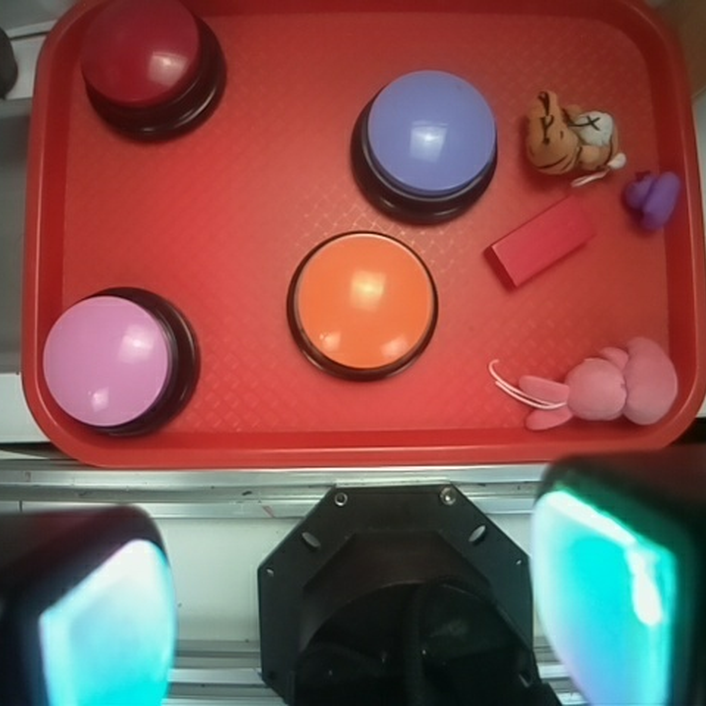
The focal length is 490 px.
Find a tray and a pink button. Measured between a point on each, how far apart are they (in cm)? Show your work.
Tray: pixel (205, 219), depth ≈ 28.8 cm
Pink button: pixel (106, 356), depth ≈ 24.9 cm
Offset in the image plane ≈ 9.1 cm
Depth offset = 28.8 − 24.9 = 3.9 cm
Total distance = √(offset in the image plane² + depth offset²) = √(9.1² + 3.9²) = 9.9 cm
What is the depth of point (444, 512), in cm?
26.4
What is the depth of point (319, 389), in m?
0.29
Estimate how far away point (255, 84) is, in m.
0.29
